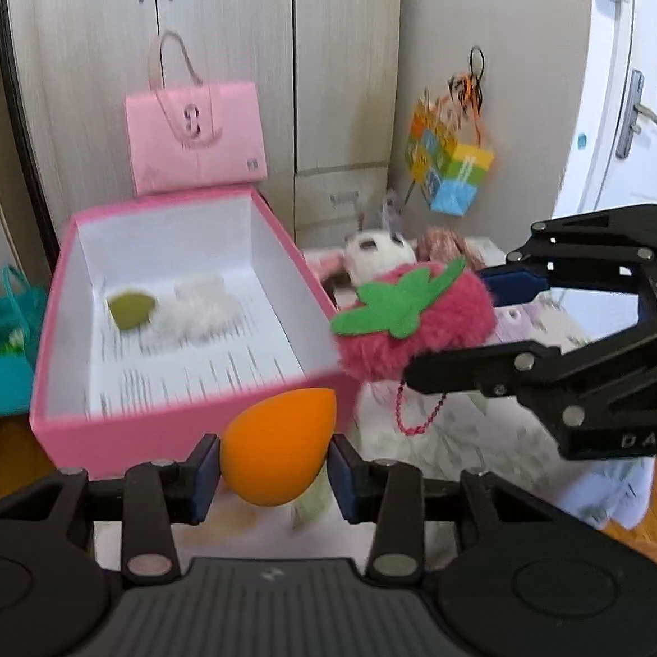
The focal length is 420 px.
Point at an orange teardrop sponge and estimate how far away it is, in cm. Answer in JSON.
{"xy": [276, 442], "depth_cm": 14.0}
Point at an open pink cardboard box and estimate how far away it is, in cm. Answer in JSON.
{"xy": [175, 426], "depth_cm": 22.9}
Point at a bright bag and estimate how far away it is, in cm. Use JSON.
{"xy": [450, 163], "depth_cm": 81.2}
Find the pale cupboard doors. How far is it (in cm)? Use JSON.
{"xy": [343, 84], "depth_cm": 100.1}
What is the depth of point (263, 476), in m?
0.14
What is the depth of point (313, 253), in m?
0.54
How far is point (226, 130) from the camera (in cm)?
87.4
